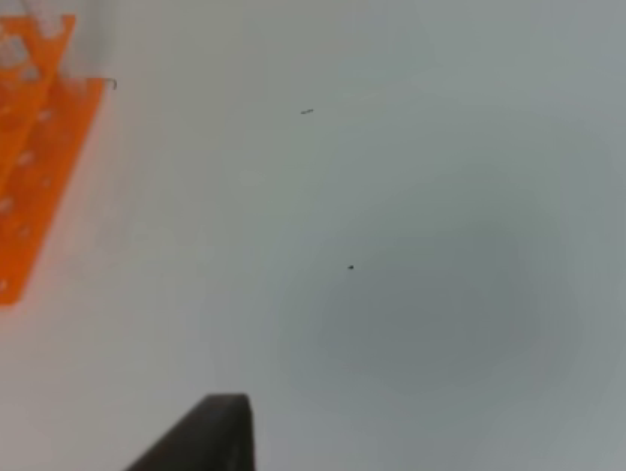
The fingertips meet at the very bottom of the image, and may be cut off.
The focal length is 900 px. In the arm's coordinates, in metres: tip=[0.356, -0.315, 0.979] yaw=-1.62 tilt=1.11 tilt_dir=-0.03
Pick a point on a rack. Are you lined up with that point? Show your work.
Rack: pixel (9, 192)
Spot straight below the gripper: below the image
Gap right in the image: about -0.225 m
Gap up in the image: about 0.261 m
Image right, in the arm's axes = (cos(yaw), sin(yaw)) = (cos(-1.62), sin(-1.62)) = (-0.049, -0.999)
Image up, in the arm's axes = (-sin(yaw), cos(yaw)) = (0.999, -0.049)
Move = gap right * image right + gap up * image up = -0.225 * (-0.049, -0.999) + 0.261 * (0.999, -0.049) = (0.272, 0.212) m
Goal = tip + move = (0.356, -0.315) + (0.272, 0.212) = (0.628, -0.103) m
Distance to move = sqrt(0.272^2 + 0.212^2) = 0.345 m
Lined up (within 0.02 m)? 0.345 >= 0.02, so no
